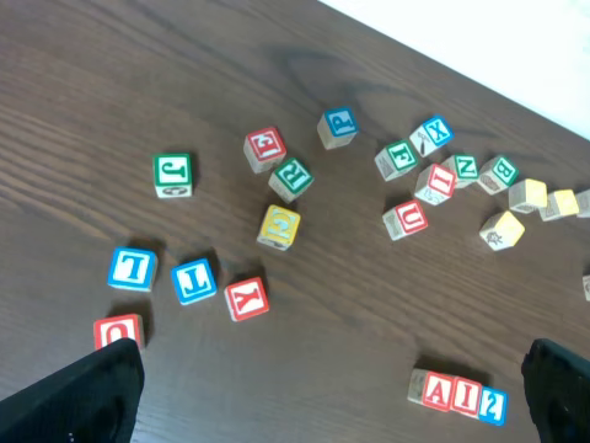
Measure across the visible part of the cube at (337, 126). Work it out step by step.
Real size ≈ 3.9 cm
Opposite edges: (320, 135), (355, 119)
Size in the image = sqrt((355 - 320)^2 + (135 - 119)^2) = 38 px
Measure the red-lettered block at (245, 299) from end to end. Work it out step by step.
Real size ≈ 3.1 cm
Opposite edges: (227, 305), (264, 294)
Size in the image = sqrt((264 - 227)^2 + (305 - 294)^2) = 39 px
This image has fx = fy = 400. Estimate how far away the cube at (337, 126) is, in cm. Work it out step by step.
Distance from the camera = focal length * real size / size in the image = 400 * 3.9 / 38 = 41.1 cm
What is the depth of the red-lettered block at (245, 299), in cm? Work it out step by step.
Distance from the camera = focal length * real size / size in the image = 400 * 3.1 / 39 = 31.8 cm
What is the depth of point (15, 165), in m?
0.34
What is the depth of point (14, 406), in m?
0.06
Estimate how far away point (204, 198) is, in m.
0.38
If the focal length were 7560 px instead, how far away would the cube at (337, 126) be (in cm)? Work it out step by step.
Distance from the camera = focal length * real size / size in the image = 7560 * 3.9 / 38 = 775.9 cm
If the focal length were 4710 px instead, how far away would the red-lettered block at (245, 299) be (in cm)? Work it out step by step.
Distance from the camera = focal length * real size / size in the image = 4710 * 3.1 / 39 = 374.4 cm
